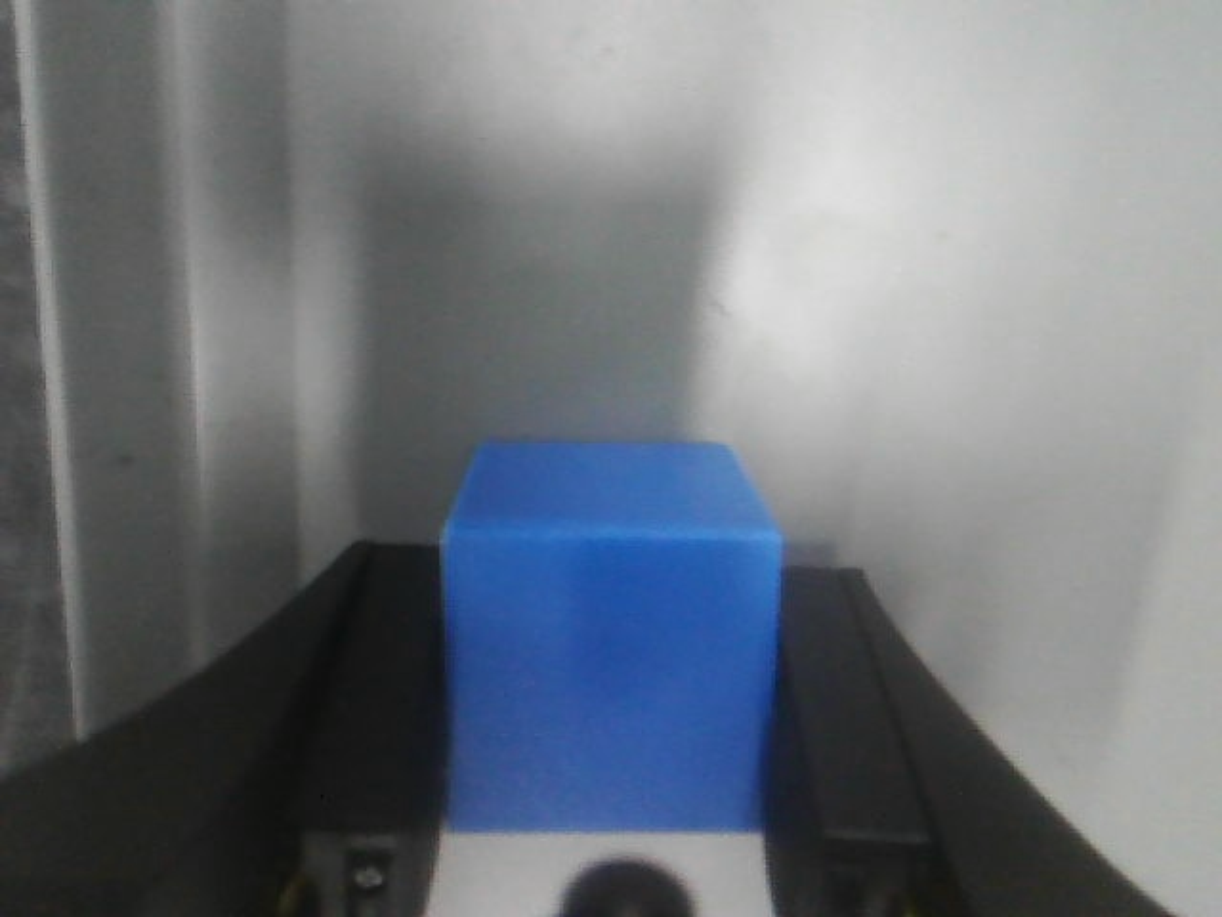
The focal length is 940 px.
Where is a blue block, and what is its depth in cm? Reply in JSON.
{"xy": [613, 568], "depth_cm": 9.5}
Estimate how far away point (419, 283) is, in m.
0.12
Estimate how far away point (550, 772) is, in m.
0.10
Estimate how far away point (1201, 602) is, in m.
0.14
